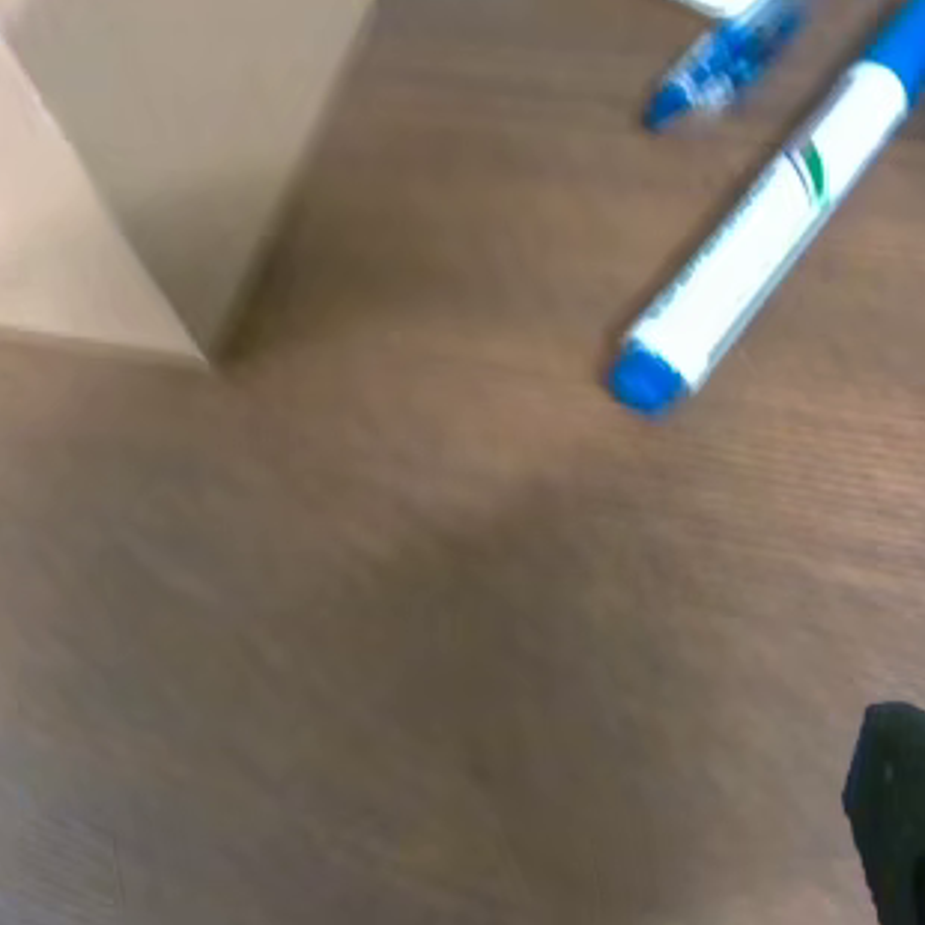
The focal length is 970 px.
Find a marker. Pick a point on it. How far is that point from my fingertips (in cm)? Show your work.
Where the fingertips would meet: pixel (389, 743), depth: about 9.5 cm
Marker: pixel (687, 329), depth: about 20.0 cm
Forward = object depth - fingertip depth = 20.0 - 9.5 = 10.5 cm
Right of the fingertips: about 6.1 cm
Down from the fingertips: about -4.7 cm
Straight-line distance = sqrt(forward^2 + right^2 + down^2) = sqrt(10.5^2 + 6.1^2 + (-4.7)^2) = 13.0 cm
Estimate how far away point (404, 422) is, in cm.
22.0
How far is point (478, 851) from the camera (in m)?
0.172
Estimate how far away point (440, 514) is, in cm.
20.6
